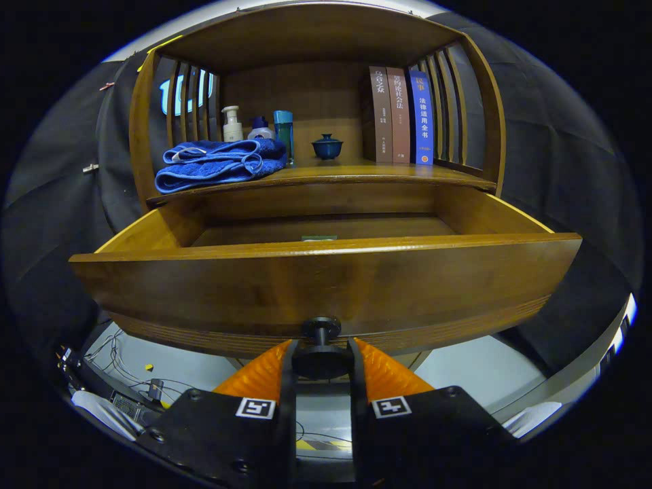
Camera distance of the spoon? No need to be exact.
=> I'd need a view that shows the spoon, and this one doesn't.
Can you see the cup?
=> yep
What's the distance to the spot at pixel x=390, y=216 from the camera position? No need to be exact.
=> approximately 40 cm
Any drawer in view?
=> yep
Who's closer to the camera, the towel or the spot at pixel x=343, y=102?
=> the towel
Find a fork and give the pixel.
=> I can't spot any fork.
